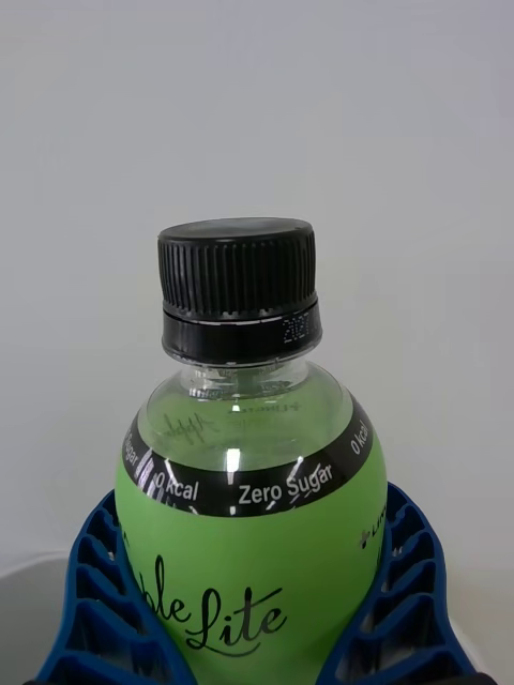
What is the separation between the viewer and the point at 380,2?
0.235 meters

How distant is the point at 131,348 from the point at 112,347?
12 millimetres

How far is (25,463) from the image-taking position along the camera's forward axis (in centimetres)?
31.9

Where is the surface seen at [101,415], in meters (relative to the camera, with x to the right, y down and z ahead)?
(-0.104, 0.048, 0.290)

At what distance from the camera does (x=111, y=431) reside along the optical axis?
29.4 cm

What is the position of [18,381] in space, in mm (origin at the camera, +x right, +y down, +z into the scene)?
(-161, 25, 287)

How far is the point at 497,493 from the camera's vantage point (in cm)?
26.5

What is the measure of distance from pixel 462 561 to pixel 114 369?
269mm

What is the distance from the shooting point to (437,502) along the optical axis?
27.1 centimetres

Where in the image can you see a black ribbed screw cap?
(238,287)

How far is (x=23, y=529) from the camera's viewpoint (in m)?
0.355

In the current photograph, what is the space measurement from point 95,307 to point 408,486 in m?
0.231

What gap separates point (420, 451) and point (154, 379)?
17.5 cm

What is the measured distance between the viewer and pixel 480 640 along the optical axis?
0.313 m

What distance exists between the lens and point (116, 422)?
29.1 centimetres
